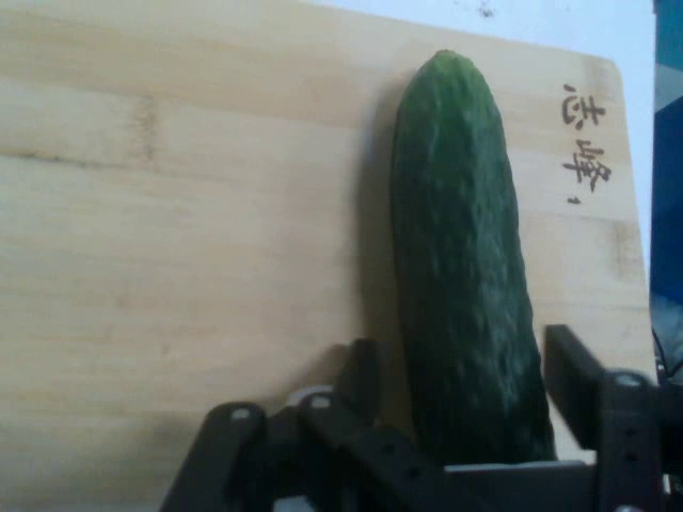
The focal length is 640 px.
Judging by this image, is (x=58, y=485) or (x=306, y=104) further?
(x=306, y=104)

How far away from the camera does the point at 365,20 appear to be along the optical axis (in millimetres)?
232

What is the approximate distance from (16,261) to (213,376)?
0.063 m

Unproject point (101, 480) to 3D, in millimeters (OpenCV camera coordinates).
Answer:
(-64, 60, 174)

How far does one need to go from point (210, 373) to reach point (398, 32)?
0.138 metres

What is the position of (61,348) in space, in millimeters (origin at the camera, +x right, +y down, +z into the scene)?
(-76, 25, 177)

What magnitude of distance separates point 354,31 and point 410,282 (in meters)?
0.097

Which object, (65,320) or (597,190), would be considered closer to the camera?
(65,320)

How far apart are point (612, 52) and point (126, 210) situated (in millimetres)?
209

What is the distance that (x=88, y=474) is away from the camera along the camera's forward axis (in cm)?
17.4

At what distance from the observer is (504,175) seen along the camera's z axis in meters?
0.192

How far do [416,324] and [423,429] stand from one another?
29 mm

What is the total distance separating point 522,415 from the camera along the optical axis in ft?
0.564

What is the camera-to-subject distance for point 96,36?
202mm

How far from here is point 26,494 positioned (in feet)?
0.552

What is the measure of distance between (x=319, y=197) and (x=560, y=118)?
10.3 cm

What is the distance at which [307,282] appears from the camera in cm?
20.2

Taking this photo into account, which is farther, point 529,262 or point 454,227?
point 529,262

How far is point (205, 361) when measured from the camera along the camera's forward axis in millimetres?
187

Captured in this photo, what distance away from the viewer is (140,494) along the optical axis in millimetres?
176

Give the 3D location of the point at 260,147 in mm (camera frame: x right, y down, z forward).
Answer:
(-26, -35, 208)
